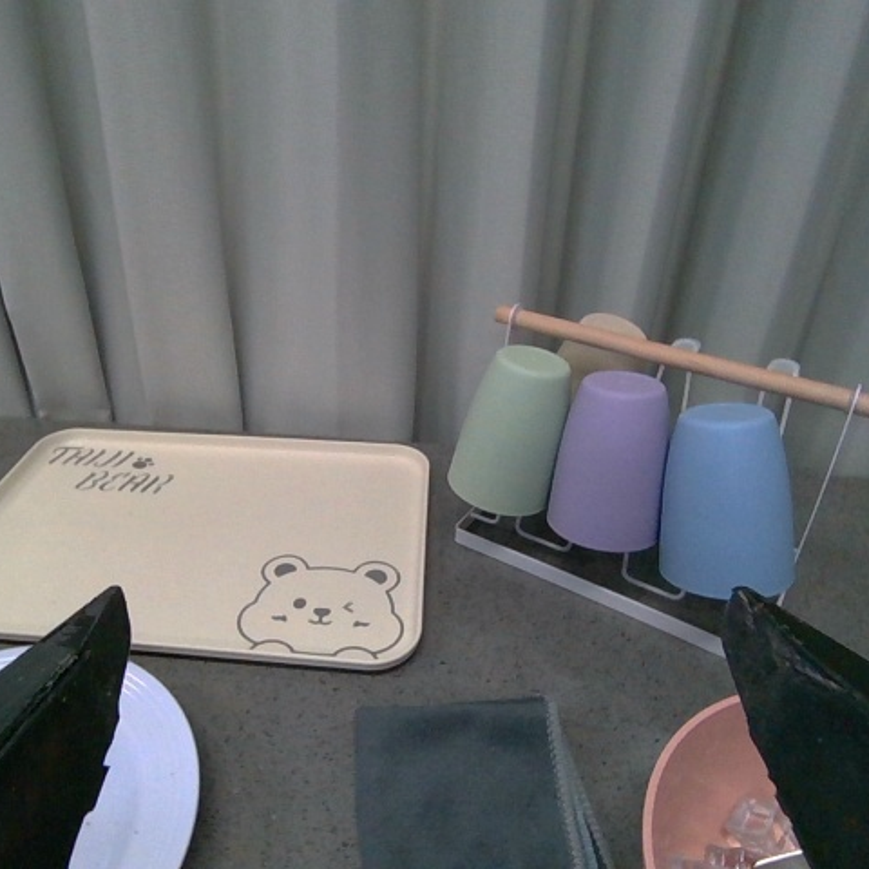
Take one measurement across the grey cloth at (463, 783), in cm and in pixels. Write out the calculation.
True span ≈ 11.8 cm
Edge pixels: (357, 783), (580, 783)
Span in the image = 580 - 357 = 223 px
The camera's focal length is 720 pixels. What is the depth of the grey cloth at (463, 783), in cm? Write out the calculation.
Distance = focal length × true span / span in the image = 720 × 11.8 / 223 = 38.1 cm
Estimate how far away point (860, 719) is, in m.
0.08
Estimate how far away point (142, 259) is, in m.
0.65
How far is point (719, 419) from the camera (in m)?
0.42
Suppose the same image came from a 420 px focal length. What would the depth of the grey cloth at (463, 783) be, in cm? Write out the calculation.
Distance = focal length × true span / span in the image = 420 × 11.8 / 223 = 22.2 cm
